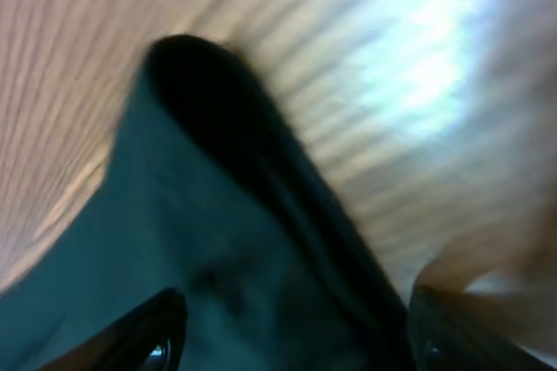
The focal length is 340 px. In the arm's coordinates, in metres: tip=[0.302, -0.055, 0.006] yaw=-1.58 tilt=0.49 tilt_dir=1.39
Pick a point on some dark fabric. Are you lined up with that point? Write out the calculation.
Dark fabric: pixel (211, 219)
Where the gripper would land: (316, 281)
Offset right in the picture ~ -0.041 m
Offset up in the picture ~ 0.013 m
Picture right, in the arm's axes = (cos(yaw), sin(yaw)) = (cos(-1.58), sin(-1.58)) = (-0.009, -1.000)
Picture up, in the arm's axes = (-sin(yaw), cos(yaw)) = (1.000, -0.009)
Move = offset right * picture right + offset up * picture up = -0.041 * (-0.009, -1.000) + 0.013 * (1.000, -0.009) = (0.013, 0.041) m
Target = tip + move = (0.302, -0.055) + (0.013, 0.041) = (0.315, -0.014) m
Length of the move = sqrt(0.013**2 + 0.041**2) = 0.043 m
Lined up (within 0.02 m)? 0.043 >= 0.02, so no
